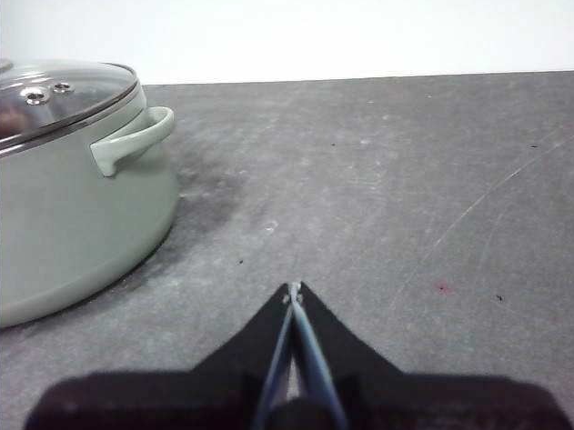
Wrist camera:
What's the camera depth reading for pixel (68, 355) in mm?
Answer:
It's about 282 millimetres away.
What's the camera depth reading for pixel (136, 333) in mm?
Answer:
It's about 292 millimetres away.
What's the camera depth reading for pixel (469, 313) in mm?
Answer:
It's about 270 millimetres away.
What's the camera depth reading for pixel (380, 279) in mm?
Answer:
It's about 307 millimetres away.
